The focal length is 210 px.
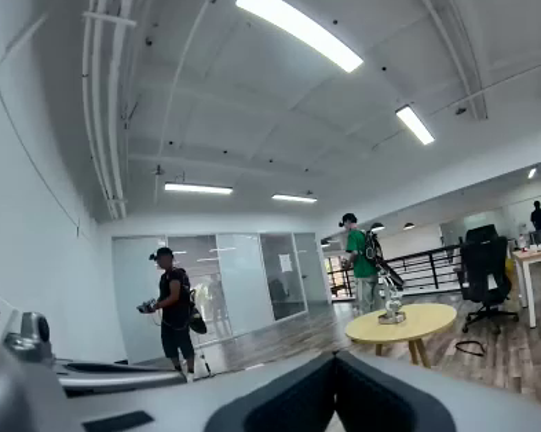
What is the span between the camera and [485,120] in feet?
8.484

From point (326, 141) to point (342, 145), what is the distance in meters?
0.387

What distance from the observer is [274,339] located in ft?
11.262

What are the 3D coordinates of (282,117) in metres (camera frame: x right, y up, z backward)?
(0.153, 1.703, -3.580)

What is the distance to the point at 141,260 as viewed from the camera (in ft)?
13.596

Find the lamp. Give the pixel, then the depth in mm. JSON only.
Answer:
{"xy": [393, 306], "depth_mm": 787}

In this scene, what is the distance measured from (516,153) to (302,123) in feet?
13.333

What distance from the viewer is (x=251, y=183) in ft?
18.183

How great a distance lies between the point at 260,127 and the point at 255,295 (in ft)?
12.012

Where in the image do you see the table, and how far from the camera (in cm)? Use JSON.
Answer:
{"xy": [421, 319], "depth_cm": 72.8}

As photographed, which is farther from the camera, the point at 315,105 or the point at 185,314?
the point at 315,105

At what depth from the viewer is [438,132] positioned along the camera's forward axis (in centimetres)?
342.7

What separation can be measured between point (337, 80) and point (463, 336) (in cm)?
378.3

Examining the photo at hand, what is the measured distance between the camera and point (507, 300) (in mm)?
1503

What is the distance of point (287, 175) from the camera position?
5.216m

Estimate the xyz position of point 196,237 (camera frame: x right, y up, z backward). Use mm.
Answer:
(-1689, -448, -4834)

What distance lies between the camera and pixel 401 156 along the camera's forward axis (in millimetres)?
4203

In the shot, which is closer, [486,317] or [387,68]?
[486,317]

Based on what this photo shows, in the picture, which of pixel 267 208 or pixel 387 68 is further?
pixel 267 208
